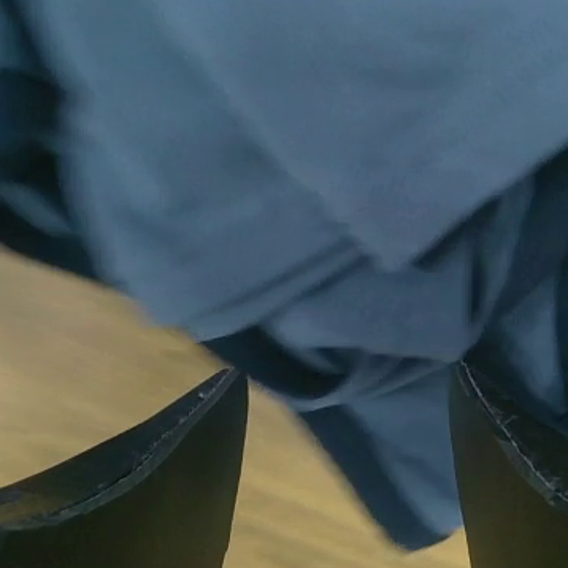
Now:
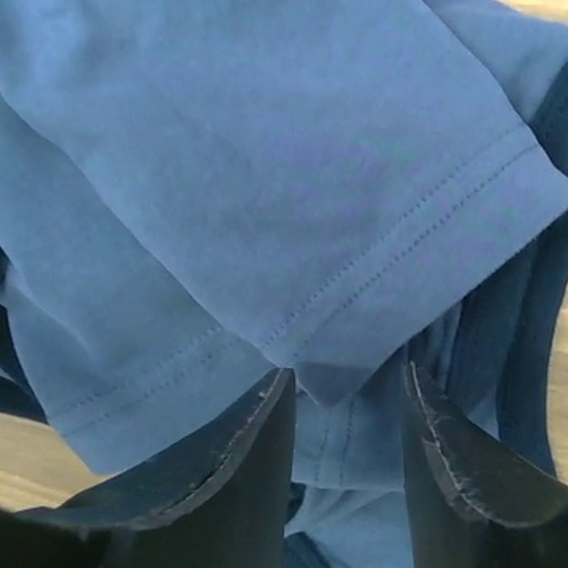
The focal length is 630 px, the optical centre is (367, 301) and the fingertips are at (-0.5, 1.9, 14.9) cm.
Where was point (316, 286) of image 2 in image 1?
[390, 140]
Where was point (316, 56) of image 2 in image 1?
out of view
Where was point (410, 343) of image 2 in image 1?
[477, 213]
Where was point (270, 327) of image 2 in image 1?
[339, 180]
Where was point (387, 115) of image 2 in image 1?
out of view
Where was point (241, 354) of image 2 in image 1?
[305, 209]
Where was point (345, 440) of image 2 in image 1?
[402, 308]
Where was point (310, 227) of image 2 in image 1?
[391, 79]
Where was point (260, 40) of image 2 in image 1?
out of view
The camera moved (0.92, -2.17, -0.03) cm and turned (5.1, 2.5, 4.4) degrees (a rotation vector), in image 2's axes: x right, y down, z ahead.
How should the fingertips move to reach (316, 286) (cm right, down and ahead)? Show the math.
Same point in image 1: (390, 140)
Lens distortion: small
Corrected for the turn = (390, 140) rotated by (-5.1, -2.5, -4.4) degrees = (352, 198)
Parallax in y = 198 - 286 = -88 px
Pixels from centre = 198 - 301 = -103 px
Depth = (focal length * move down - pixels from centre * move ahead) / parallax = (630 * (-2.17) - (-103) * (-0.03)) / (-88) = (-1367.1 - 3.09) / (-88) = -1370.19 / (-88) = 15.6 cm
Right of the camera = (x - centre x) * depth / focal length = (316 - 367) * 15.6 / 630 = -1.3 cm
Down from the camera = (y - centre y) * depth / focal length = (286 - 301) * 15.6 / 630 = -0.4 cm
Offset = (right, down, depth) - fingertips = (-1.3, -0.4, 15.6) - (-0.5, 1.9, 14.9) = (-0.8, -2.3, 0.7) cm
Would closing now pinch that exact spot? no
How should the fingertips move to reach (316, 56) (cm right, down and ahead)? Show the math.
Same point in image 1: out of view, so can't triangulate
Depth by eye: about 15.6 cm
Right of the camera = (x - centre x) * depth / focal length = (316 - 367) * 15.6 / 630 = -1.3 cm
Down from the camera = (y - centre y) * depth / focal length = (56 - 301) * 15.6 / 630 = -6.1 cm
Offset = (right, down, depth) - fingertips = (-1.3, -6.1, 15.6) - (-0.5, 1.9, 14.9) = (-0.8, -8.0, 0.7) cm
Would closing now pinch that exact spot? no
